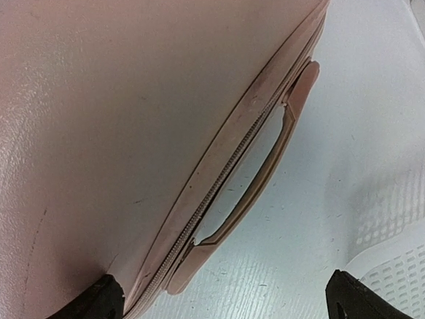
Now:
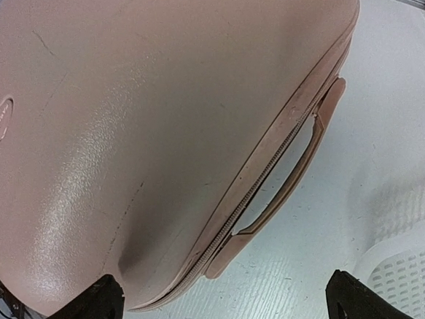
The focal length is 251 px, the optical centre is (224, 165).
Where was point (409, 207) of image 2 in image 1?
[392, 202]
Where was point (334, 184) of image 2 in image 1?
[309, 180]
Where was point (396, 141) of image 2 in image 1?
[376, 131]
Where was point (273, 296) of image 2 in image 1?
[248, 304]
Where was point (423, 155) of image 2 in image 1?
[407, 145]
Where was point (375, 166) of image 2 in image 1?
[354, 159]
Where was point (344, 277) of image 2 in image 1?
on the gripper
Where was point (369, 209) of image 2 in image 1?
[349, 206]
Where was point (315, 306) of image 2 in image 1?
[294, 313]
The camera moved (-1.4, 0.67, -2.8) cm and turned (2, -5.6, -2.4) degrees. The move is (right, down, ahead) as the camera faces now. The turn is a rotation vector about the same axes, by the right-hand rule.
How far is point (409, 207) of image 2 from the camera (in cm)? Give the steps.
Same point in image 1: (392, 202)
Lens distortion: too large to triangulate
Estimated depth ≈ 23.1 cm
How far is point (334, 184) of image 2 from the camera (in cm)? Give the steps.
Same point in image 1: (309, 180)
Lens distortion: too large to triangulate
Estimated depth ≈ 26.2 cm
